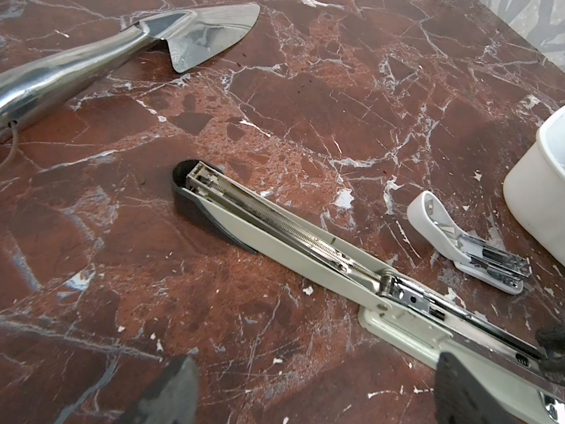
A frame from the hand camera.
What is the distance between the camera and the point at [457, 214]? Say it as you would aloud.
twenty-eight centimetres
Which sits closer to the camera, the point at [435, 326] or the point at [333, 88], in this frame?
the point at [435, 326]
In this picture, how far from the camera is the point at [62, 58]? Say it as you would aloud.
twenty-two centimetres
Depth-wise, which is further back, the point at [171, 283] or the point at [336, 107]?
the point at [336, 107]
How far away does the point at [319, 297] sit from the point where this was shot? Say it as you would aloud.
twenty-two centimetres
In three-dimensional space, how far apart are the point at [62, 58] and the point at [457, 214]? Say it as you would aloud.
thirty-one centimetres
